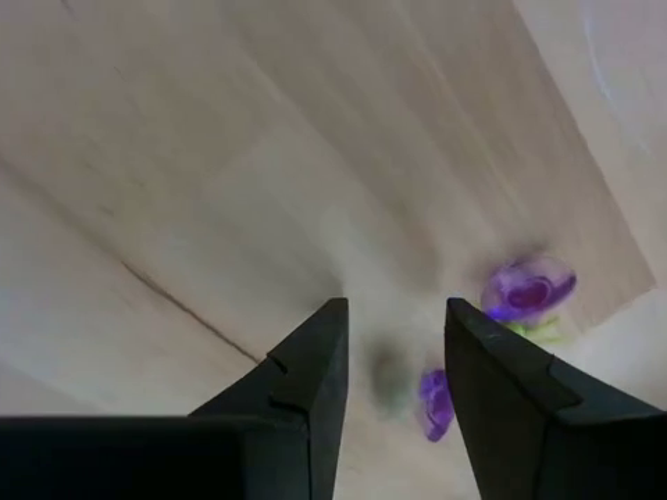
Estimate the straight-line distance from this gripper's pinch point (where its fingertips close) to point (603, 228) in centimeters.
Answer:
5.5

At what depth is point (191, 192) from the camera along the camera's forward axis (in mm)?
94

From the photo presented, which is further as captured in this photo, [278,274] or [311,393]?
[278,274]

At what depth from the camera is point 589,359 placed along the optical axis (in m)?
0.132

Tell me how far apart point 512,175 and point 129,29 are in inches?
3.16

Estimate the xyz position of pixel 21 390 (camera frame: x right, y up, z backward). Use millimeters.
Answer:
(-76, -34, -114)

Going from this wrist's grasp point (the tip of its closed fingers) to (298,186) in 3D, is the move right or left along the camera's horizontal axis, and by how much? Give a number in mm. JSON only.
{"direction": "left", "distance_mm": 25}

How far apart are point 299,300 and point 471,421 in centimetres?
4.7

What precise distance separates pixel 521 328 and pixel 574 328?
1.8 centimetres

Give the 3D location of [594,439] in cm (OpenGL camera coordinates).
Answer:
(3.0, -2.2, -5.0)

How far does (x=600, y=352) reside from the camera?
13.1cm

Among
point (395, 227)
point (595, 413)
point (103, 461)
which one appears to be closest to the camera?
point (103, 461)

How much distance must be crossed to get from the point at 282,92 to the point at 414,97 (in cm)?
2.6

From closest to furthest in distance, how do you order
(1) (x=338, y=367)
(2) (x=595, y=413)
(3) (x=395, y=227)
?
(2) (x=595, y=413) < (1) (x=338, y=367) < (3) (x=395, y=227)

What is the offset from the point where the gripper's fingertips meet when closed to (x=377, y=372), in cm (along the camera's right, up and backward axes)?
(-0.5, -1.6, -1.6)

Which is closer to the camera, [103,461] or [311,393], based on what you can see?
[103,461]

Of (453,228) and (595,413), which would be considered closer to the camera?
(595,413)

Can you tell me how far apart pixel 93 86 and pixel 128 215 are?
2.5 cm

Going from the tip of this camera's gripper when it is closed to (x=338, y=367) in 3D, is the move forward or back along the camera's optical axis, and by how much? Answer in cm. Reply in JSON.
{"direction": "back", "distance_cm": 2.7}

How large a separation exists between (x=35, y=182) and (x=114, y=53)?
3.0 centimetres

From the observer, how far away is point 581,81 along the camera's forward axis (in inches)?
3.55

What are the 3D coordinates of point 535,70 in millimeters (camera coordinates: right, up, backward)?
(41, 36, -88)

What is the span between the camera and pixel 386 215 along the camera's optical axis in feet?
0.332

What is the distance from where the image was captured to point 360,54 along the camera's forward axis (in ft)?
0.275

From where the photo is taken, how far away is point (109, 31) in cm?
7.8

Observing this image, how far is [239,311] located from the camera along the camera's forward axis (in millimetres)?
110

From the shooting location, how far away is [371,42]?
83 millimetres
